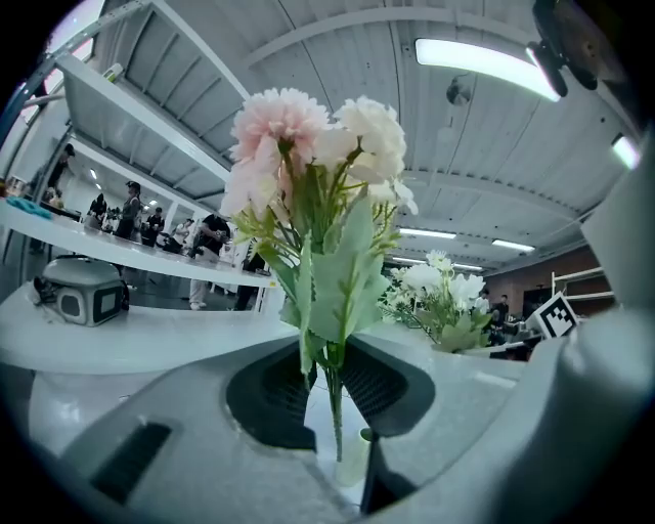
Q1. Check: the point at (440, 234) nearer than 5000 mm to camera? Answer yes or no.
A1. yes

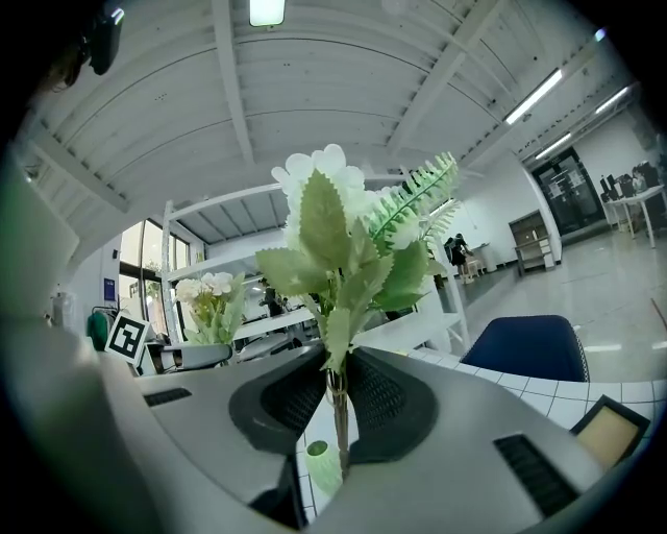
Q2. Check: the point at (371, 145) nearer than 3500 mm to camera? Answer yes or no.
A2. yes

